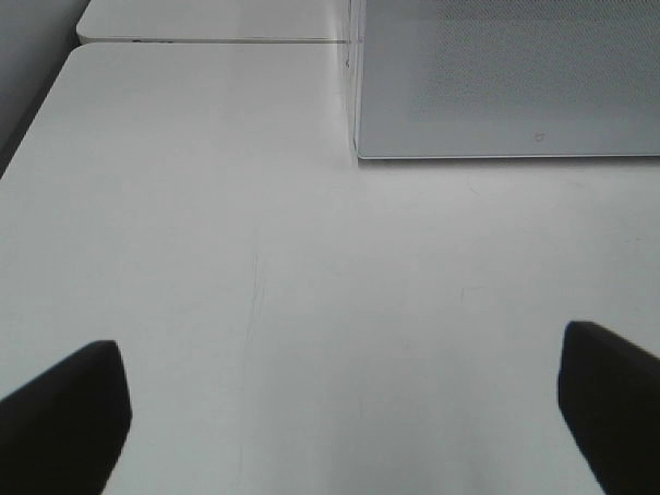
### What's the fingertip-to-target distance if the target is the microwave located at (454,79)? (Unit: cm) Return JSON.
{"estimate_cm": 40}

